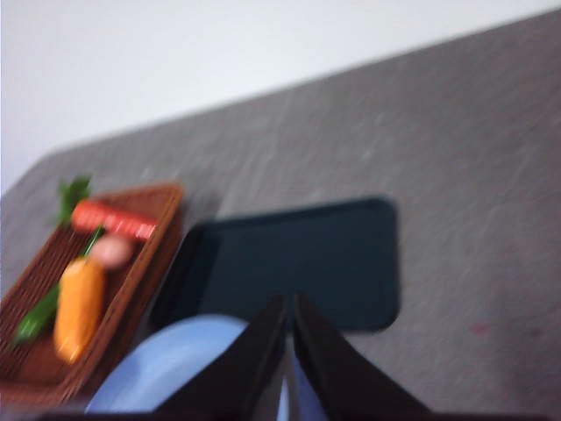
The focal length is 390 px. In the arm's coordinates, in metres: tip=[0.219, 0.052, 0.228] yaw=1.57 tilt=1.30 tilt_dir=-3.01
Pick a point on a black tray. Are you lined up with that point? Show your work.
Black tray: at (331, 253)
Spot straight below the gripper: below the image
Error right in the image ≈ -0.035 m
Error up in the image ≈ 0.212 m
Image right, in the arm's axes = (cos(yaw), sin(yaw)) = (cos(1.57), sin(1.57)) = (0.001, 1.000)
Image up, in the arm's axes = (-sin(yaw), cos(yaw)) = (-1.000, 0.001)
Move = error right * image right + error up * image up = -0.035 * (0.001, 1.000) + 0.212 * (-1.000, 0.001) = (-0.212, -0.035) m
New position = tip + move = (0.219, 0.052) + (-0.212, -0.035) = (0.007, 0.017) m
Length of the move = sqrt((-0.212)^2 + (-0.035)^2) = 0.215 m
Lined up (within 0.02 m)? 0.215 >= 0.02, so no
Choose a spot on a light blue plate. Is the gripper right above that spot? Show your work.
Light blue plate: at (176, 353)
Spot straight below the gripper: below the image
Error right in the image ≈ -0.202 m
Error up in the image ≈ 0.139 m
Image right, in the arm's axes = (cos(yaw), sin(yaw)) = (cos(1.57), sin(1.57)) = (0.001, 1.000)
Image up, in the arm's axes = (-sin(yaw), cos(yaw)) = (-1.000, 0.001)
Move = error right * image right + error up * image up = -0.202 * (0.001, 1.000) + 0.139 * (-1.000, 0.001) = (-0.139, -0.202) m
New position = tip + move = (0.219, 0.052) + (-0.139, -0.202) = (0.080, -0.150) m
Length of the move = sqrt((-0.139)^2 + (-0.202)^2) = 0.245 m
Lined up (within 0.02 m)? 0.245 >= 0.02, so no
